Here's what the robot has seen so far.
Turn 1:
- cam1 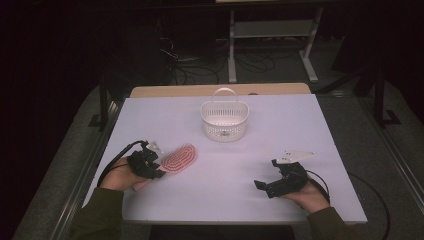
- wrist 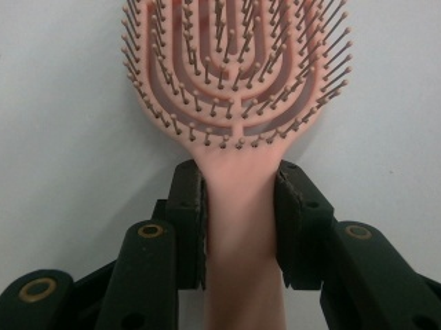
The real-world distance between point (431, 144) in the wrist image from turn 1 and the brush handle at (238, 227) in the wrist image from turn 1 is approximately 0.086 metres.
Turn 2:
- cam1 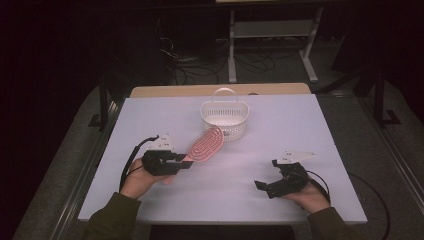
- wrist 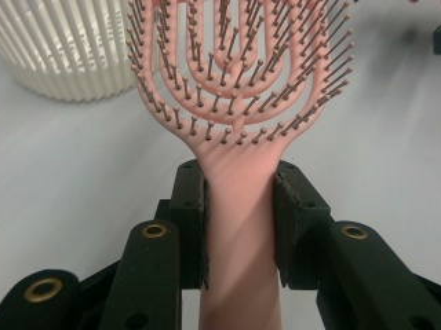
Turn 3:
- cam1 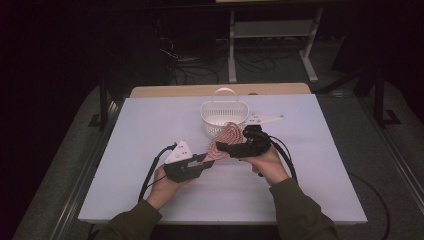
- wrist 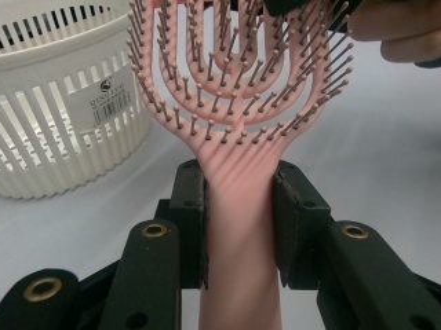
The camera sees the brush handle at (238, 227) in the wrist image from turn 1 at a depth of 0.086 metres.
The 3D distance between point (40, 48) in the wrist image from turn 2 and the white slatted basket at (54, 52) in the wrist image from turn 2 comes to 0.008 metres.
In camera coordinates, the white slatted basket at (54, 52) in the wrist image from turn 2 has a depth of 0.181 metres.
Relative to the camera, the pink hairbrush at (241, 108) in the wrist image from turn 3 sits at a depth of 0.087 metres.
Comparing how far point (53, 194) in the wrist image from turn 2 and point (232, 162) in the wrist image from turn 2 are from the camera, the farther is point (53, 194) in the wrist image from turn 2.
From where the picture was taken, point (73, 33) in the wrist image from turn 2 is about 0.173 metres away.
